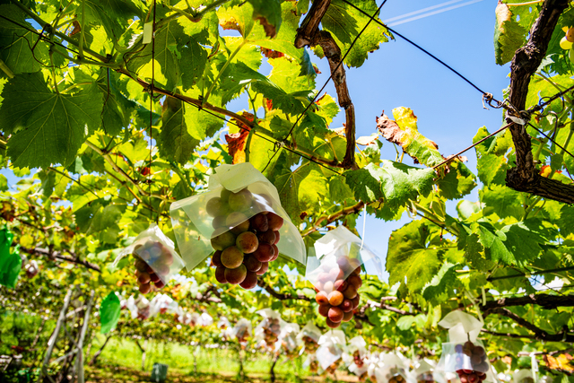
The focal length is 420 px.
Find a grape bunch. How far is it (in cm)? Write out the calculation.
Pixel: (242, 239)
Edge pixels: (236, 193), (248, 289)
Span in pixels = √((248 − 236)² + (289 − 193)²) = 97 px
Physical span ≈ 18.0 cm
Distance from the camera = focal length × physical span ÷ span in pixels = 420 × 18.0 ÷ 97 = 77.9 cm
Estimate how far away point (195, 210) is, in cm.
82.2
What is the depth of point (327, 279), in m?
1.114
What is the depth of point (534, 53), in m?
0.827
